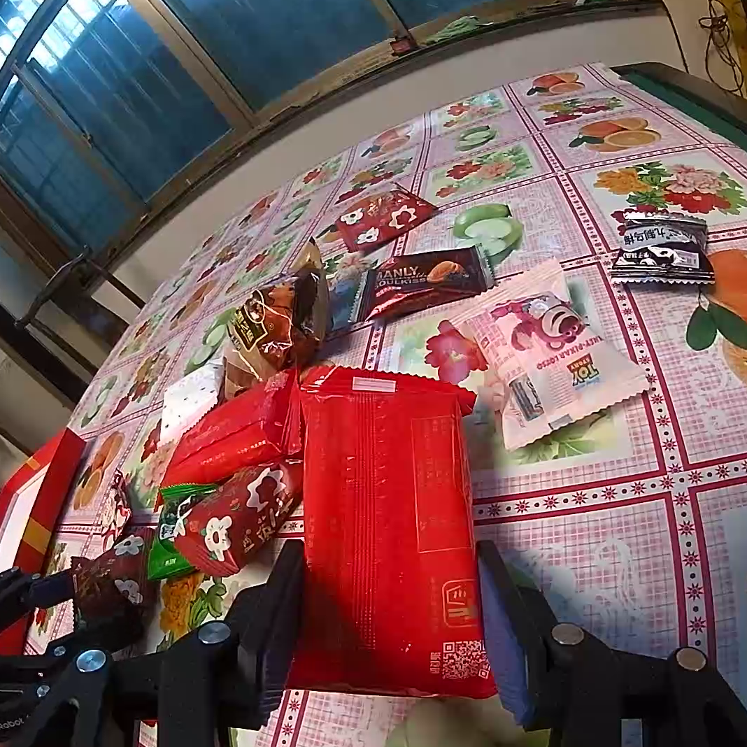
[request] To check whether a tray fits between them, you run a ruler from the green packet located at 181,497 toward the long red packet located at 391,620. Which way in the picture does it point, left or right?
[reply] Right
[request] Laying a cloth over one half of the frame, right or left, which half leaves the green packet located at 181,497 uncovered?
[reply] Right
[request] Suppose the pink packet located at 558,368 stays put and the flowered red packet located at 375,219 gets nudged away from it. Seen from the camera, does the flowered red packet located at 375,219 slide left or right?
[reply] Left
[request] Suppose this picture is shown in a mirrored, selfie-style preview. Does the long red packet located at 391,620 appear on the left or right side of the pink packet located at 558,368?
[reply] Right
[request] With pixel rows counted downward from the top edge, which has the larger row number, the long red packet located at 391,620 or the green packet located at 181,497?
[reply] The long red packet
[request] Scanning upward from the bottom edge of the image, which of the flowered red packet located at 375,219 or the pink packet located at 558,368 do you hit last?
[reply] The flowered red packet
